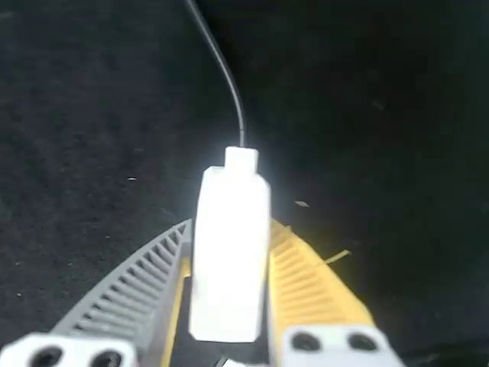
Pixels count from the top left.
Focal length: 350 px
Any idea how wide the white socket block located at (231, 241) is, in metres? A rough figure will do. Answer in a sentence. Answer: The white socket block located at (231, 241) is roughly 0.02m across.
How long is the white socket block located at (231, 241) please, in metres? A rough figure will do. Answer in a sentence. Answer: Measured end to end, the white socket block located at (231, 241) is approximately 0.06m.
